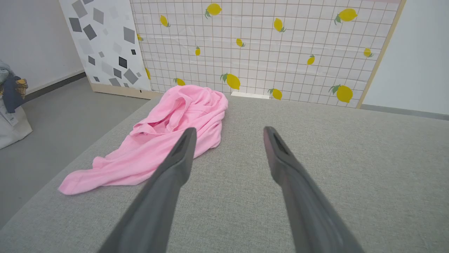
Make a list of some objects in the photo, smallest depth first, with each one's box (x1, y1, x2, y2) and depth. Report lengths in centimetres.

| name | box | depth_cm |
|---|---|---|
| pink cloth | [59, 85, 228, 195] | 27.3 |
| lemon print grid board | [131, 0, 400, 108] | 78.0 |

